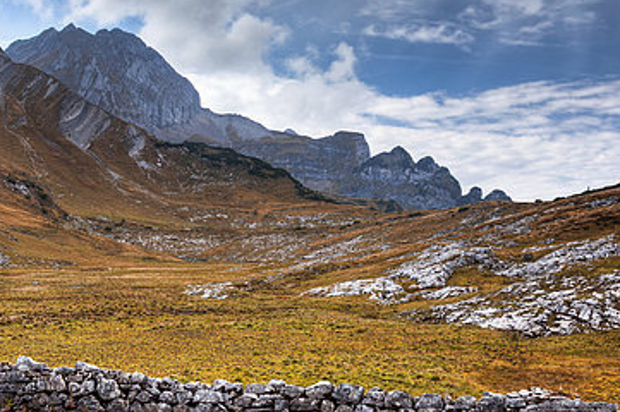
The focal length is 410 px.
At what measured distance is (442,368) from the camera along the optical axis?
23.4 metres

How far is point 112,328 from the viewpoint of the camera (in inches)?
1217

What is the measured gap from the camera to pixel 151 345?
84.0 ft

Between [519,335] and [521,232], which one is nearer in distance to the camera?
[519,335]

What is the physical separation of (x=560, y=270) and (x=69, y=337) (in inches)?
1751

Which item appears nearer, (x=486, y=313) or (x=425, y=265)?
(x=486, y=313)

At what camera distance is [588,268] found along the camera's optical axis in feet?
144

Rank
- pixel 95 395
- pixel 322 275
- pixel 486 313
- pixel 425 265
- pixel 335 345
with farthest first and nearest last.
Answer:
pixel 322 275 → pixel 425 265 → pixel 486 313 → pixel 335 345 → pixel 95 395

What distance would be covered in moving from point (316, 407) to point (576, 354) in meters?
23.9

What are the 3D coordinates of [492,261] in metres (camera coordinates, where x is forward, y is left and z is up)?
(52.75, -20.58, -6.54)

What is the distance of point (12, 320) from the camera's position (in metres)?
29.8

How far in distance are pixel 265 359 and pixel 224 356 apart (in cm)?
259

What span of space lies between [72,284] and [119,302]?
2216 cm

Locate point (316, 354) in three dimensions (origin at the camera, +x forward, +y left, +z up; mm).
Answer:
(25405, -137, -8925)

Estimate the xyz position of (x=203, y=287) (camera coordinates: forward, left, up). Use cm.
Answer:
(6322, 1713, -1283)

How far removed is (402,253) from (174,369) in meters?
61.9

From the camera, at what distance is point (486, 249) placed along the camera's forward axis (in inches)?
2200

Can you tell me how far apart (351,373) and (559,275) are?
31.7 m

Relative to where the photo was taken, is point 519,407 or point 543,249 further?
point 543,249

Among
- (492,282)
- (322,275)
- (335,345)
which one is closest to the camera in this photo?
(335,345)

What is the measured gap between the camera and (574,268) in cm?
4469

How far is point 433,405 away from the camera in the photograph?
10.1m

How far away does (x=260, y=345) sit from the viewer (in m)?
27.8
